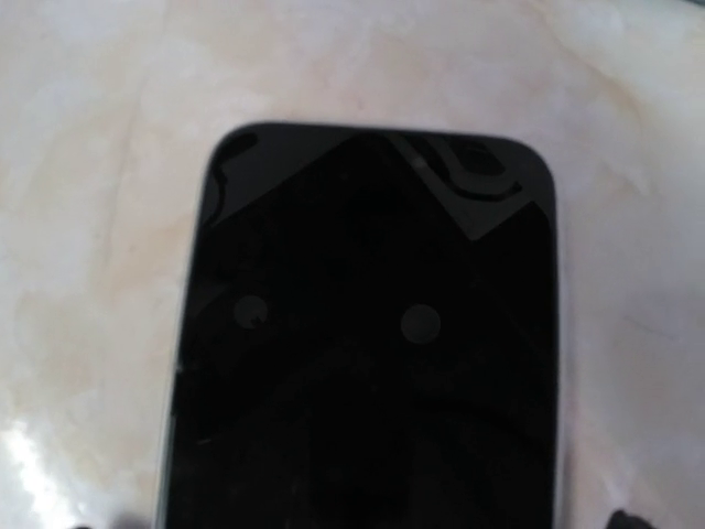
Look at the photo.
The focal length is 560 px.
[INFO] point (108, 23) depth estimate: 5.2 inches.
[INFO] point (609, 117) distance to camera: 4.9 inches.
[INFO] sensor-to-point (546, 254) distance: 4.1 inches.
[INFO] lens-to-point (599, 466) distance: 4.0 inches.
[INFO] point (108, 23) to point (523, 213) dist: 4.4 inches.
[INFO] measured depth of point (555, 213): 4.2 inches.
